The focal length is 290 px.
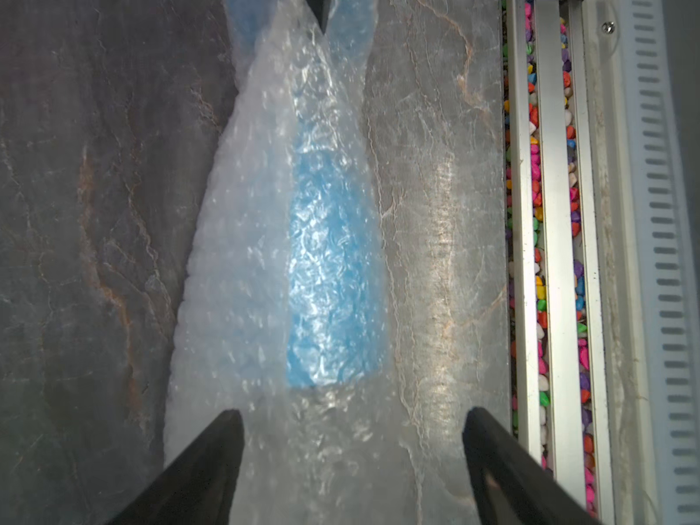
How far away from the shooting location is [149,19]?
0.21m

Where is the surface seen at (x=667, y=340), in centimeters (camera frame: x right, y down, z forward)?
(22.6, 5.2, 21.1)

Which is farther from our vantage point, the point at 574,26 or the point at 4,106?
the point at 574,26

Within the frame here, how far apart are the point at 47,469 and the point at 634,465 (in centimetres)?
37.5

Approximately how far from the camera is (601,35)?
237 mm

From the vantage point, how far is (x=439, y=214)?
211mm

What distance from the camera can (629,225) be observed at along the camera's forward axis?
21.9 cm

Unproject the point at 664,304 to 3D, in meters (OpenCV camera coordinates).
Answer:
(0.226, 0.028, 0.213)

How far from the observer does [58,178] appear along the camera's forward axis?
19.7cm

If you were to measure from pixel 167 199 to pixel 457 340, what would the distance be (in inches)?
8.58

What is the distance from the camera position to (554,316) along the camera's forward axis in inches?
8.34

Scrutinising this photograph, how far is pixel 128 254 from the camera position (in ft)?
0.64

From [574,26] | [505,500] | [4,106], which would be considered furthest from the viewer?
[574,26]

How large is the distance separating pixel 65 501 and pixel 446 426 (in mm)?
237

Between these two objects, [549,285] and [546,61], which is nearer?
[549,285]

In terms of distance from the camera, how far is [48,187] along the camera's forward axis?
0.642 ft

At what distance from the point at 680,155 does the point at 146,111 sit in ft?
1.32
